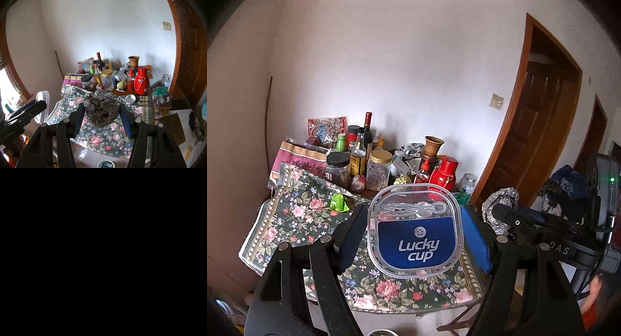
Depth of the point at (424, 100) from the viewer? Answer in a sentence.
In camera coordinates, the point at (424, 100) has a depth of 781 mm.

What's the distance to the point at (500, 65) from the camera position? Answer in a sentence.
In this image, the depth of the point at (500, 65) is roughly 682 mm.

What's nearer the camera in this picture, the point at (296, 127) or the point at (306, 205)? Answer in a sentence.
The point at (296, 127) and the point at (306, 205) differ in depth, and the closer of them is the point at (306, 205).

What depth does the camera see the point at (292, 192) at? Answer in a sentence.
In camera coordinates, the point at (292, 192) has a depth of 441 mm.

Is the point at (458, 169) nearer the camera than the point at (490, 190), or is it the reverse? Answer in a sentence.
Between the point at (458, 169) and the point at (490, 190), the one more in the foreground is the point at (458, 169).

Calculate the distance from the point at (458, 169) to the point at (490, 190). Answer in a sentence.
The direct distance between the point at (458, 169) and the point at (490, 190) works out to 1155 mm.

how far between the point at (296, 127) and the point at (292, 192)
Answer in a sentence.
The point at (296, 127) and the point at (292, 192) are 522 mm apart.

